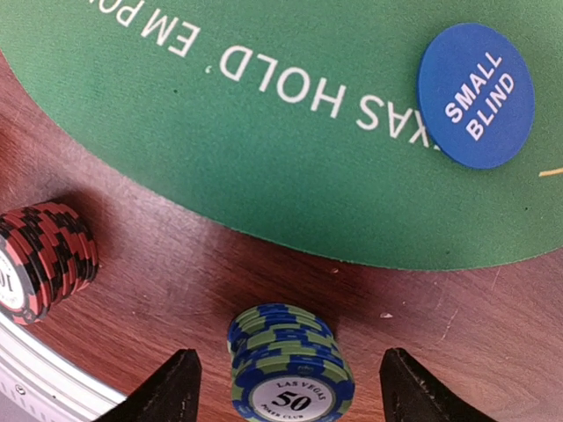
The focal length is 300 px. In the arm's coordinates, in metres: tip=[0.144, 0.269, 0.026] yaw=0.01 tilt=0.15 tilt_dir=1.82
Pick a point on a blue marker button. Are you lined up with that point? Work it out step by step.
Blue marker button: at (475, 95)
Going straight down, the gripper lands at: (290, 368)
Gap right in the picture ~ 0.060 m
Gap up in the picture ~ 0.090 m
Picture right, in the arm's axes = (cos(yaw), sin(yaw)) = (cos(0.01), sin(0.01)) = (1.000, 0.010)
Picture up, in the arm's axes = (-sin(yaw), cos(yaw)) = (-0.010, 1.000)
Move = gap right * picture right + gap up * picture up = 0.060 * (1.000, 0.010) + 0.090 * (-0.010, 1.000) = (0.059, 0.091) m
New position = tip + move = (0.144, 0.269) + (0.059, 0.091) = (0.203, 0.360) m
Length of the move = sqrt(0.059**2 + 0.091**2) = 0.108 m
Lined up (within 0.02 m)? 0.108 >= 0.02, so no
